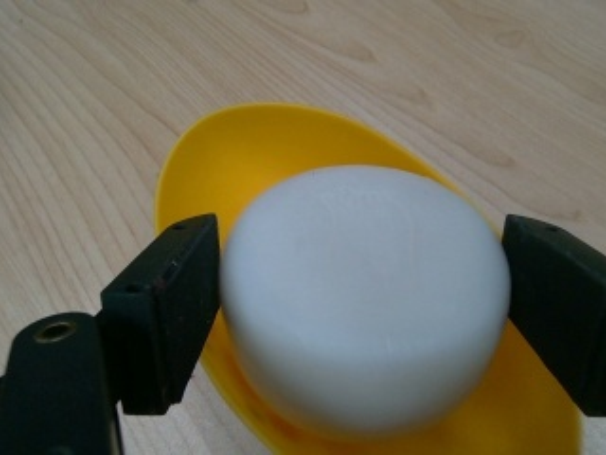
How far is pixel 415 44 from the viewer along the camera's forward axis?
202 millimetres

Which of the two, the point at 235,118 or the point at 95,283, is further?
the point at 95,283

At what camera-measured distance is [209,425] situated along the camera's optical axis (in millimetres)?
141

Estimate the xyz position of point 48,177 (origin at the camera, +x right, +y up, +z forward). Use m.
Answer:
(-0.115, 0.023, 0.191)

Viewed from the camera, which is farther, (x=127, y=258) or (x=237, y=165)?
(x=127, y=258)

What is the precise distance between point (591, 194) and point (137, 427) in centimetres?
19.4

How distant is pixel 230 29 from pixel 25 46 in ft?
0.367

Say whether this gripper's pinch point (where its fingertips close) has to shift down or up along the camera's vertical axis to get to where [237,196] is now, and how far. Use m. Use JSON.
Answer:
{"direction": "up", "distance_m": 0.018}

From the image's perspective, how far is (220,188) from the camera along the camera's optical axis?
12.4 cm

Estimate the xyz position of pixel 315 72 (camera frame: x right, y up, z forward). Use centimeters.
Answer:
(0.6, 7.5, 20.0)

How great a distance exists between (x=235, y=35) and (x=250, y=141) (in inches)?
4.57

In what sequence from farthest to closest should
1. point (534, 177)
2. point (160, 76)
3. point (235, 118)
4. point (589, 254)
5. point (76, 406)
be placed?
point (160, 76) > point (534, 177) > point (235, 118) > point (589, 254) > point (76, 406)

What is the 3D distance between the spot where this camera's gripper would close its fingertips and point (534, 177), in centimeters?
10.3

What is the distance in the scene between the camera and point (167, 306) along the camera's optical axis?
0.233ft

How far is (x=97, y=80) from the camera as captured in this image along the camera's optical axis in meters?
0.213

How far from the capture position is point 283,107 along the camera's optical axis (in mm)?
123

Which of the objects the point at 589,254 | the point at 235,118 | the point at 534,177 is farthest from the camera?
the point at 534,177

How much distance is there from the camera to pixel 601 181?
0.163 metres

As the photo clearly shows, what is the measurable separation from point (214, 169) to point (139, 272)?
60 millimetres

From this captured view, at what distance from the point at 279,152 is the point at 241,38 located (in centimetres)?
11.5

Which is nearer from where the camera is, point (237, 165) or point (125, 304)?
point (125, 304)

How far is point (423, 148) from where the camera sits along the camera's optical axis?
0.177 m

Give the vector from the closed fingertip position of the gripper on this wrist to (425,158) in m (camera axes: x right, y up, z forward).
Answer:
(0.038, 0.038, 0.063)

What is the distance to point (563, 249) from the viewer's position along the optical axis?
0.077 m

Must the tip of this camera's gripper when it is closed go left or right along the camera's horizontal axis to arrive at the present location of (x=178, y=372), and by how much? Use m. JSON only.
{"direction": "left", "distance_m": 0.037}

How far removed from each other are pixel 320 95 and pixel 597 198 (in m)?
0.127

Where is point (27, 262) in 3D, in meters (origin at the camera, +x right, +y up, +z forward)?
(-0.113, -0.014, 0.174)
